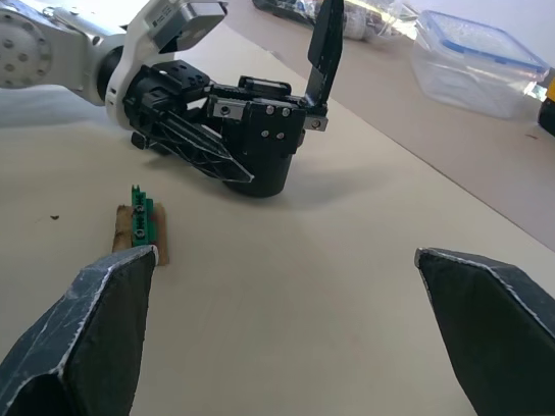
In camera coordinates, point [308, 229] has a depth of 28 centimetres.
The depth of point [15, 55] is 26 centimetres.
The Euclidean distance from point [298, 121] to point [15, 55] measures 19 centimetres.
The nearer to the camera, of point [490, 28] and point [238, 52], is point [238, 52].
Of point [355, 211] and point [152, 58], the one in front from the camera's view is point [152, 58].
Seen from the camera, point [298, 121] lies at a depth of 25 centimetres.
